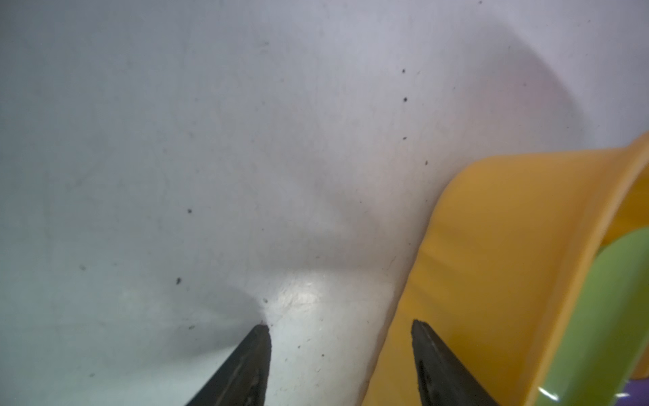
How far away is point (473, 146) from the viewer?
126mm

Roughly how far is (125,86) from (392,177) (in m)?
0.102

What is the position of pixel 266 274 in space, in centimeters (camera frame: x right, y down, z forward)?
(-2.7, 2.8, 9.5)

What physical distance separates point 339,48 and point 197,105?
0.180ft

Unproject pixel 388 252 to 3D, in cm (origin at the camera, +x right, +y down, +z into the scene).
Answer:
(3.0, 2.5, 12.0)

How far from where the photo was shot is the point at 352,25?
8.7 centimetres

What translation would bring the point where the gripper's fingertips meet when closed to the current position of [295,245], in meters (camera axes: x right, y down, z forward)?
(-0.016, -0.033, 0.003)

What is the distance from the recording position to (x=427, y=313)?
9.6 centimetres

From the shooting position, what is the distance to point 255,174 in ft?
0.279

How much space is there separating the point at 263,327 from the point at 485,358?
0.257ft

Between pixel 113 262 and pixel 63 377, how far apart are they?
0.040m

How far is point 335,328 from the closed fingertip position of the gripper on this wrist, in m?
0.025

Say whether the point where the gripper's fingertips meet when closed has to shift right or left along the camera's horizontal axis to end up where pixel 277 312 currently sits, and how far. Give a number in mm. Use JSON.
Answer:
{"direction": "left", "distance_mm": 24}

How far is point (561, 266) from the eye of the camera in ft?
0.205

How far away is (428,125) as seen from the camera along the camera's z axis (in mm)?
111

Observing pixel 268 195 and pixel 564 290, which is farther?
pixel 268 195

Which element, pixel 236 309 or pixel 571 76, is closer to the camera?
pixel 236 309

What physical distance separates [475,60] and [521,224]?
0.083 metres

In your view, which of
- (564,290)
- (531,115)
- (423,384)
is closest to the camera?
(564,290)

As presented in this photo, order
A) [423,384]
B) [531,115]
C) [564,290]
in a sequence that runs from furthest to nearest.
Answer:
[531,115] > [423,384] > [564,290]

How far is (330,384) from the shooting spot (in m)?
0.125

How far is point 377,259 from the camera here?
118 mm

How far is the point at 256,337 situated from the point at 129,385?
0.049 m

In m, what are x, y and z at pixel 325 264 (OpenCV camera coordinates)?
(-0.003, 0.027, 0.106)

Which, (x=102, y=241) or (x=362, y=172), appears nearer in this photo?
(x=102, y=241)

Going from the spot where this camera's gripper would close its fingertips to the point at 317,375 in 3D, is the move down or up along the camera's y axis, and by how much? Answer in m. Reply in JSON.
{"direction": "down", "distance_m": 0.035}

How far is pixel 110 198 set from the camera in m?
0.070
